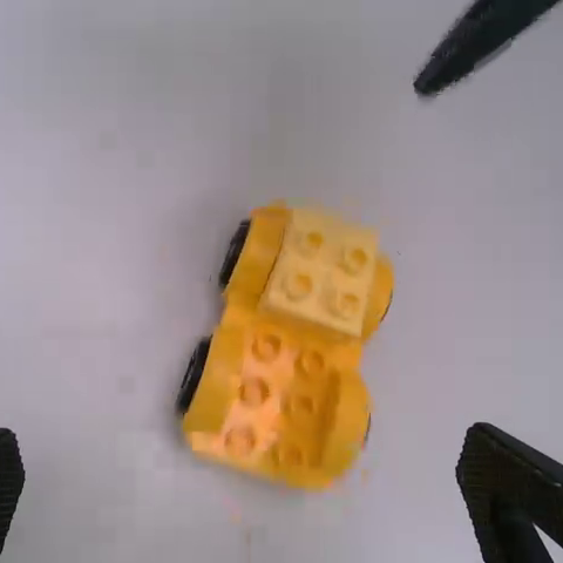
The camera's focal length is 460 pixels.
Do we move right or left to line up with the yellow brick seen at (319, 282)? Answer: right
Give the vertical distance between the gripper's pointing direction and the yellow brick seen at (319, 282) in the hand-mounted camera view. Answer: up 0.9 centimeters
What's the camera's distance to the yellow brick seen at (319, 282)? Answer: 14.7 centimeters
